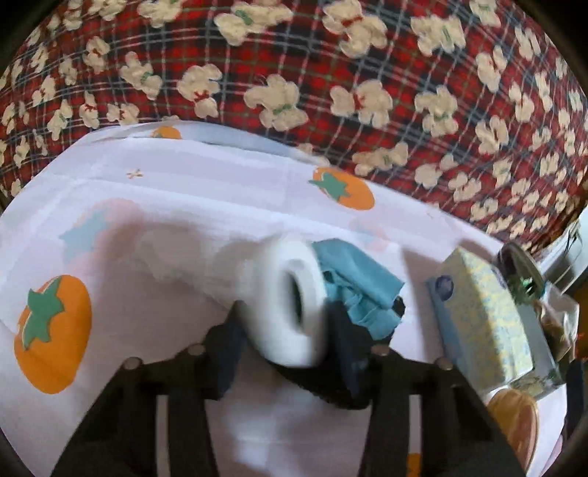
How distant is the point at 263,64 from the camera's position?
0.580 feet

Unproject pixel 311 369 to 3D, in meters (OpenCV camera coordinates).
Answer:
(0.012, 0.060, 0.103)

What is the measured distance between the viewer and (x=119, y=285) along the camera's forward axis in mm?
117

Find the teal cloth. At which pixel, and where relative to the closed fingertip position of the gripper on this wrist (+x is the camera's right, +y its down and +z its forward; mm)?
(353, 283), offset (38, -16, -6)

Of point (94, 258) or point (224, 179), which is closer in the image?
point (94, 258)

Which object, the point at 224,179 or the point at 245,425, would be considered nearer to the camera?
the point at 245,425

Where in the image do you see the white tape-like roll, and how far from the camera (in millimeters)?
(294, 305), 111 millimeters

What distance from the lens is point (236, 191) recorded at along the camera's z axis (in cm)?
20.9

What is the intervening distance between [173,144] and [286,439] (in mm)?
319

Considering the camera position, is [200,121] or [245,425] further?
[200,121]

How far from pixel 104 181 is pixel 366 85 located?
0.302 metres

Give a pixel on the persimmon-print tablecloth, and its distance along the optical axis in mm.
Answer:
(184, 191), 191 mm

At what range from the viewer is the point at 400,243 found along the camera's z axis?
8.94 inches

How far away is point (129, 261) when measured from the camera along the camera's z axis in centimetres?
13.1

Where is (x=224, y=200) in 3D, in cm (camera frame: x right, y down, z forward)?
(-5.8, -4.6, 19.6)

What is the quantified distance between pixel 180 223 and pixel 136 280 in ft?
0.198

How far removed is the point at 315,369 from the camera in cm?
10.3

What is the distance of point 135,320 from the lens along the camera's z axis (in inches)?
4.22

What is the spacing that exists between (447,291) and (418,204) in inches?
7.91

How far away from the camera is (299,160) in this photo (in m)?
0.281
